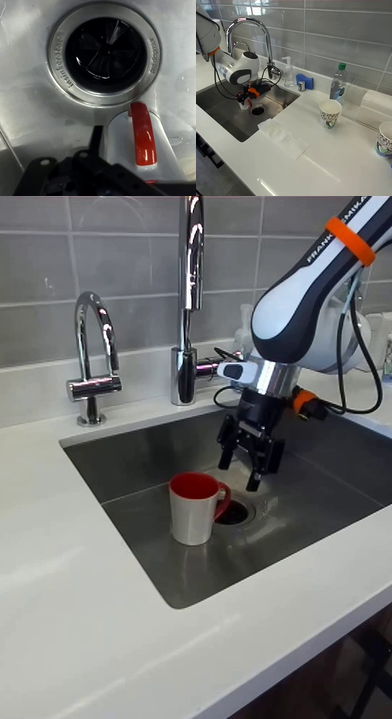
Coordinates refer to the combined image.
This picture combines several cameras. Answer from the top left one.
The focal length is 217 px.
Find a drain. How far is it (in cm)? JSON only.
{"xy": [106, 53], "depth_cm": 24.4}
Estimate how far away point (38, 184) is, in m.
0.092
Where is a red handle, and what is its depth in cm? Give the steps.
Pixel: (144, 136)
Endpoints: (133, 134), (153, 132)
Size in the image = sqrt((153 - 133)**2 + (134 - 132)**2) = 20 px
True size ~ 1.6 cm
Distance = focal length * true size / size in the image = 217 * 1.6 / 20 = 17.4 cm
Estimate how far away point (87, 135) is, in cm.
29.2
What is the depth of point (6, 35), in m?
0.203
